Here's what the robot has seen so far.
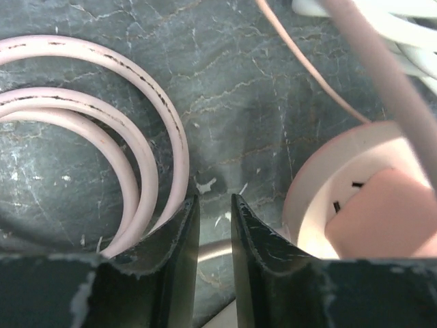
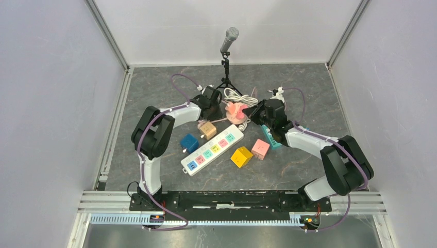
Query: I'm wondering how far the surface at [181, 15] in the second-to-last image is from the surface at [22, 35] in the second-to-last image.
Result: 5.9cm
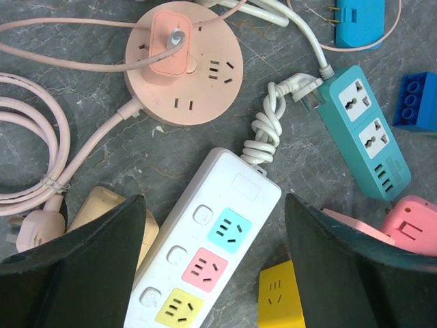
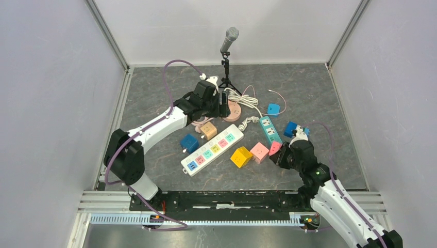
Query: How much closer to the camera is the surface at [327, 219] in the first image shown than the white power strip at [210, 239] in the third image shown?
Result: 13.9cm
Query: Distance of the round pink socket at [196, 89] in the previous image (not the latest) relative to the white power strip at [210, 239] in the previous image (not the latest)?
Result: 13.3cm
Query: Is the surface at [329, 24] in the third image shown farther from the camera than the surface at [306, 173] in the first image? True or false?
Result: true
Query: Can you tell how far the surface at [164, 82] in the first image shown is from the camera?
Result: 12.8cm
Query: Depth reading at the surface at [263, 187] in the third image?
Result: 28.0cm
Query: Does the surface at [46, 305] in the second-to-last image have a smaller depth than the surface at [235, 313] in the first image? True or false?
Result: true
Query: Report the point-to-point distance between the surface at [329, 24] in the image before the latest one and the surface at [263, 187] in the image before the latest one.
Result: 19.6cm
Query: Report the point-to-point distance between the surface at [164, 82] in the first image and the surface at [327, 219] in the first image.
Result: 9.2cm
